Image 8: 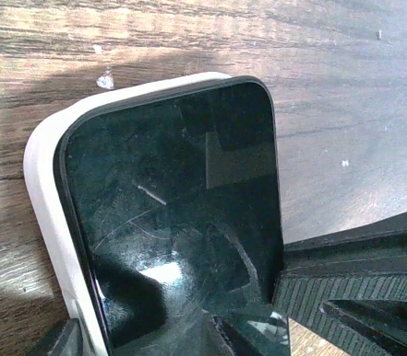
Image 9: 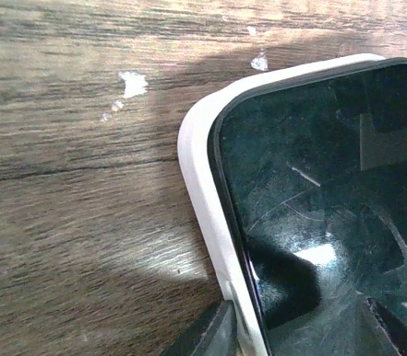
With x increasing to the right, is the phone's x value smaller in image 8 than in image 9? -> yes
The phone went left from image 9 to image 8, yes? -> yes
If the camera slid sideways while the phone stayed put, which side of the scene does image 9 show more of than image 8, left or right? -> left
